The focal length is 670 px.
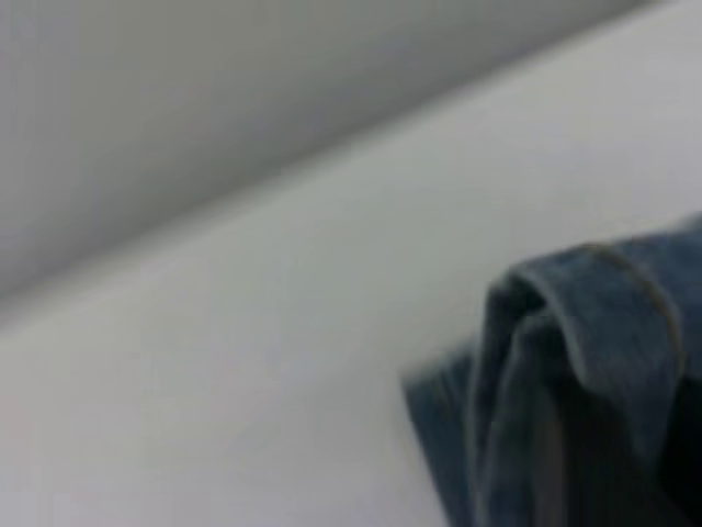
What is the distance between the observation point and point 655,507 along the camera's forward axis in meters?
0.084

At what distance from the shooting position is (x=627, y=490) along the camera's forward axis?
88mm

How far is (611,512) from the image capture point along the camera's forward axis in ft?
0.272

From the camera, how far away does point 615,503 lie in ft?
0.279

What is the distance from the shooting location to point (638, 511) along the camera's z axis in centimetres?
8.3

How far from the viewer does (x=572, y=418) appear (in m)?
0.106
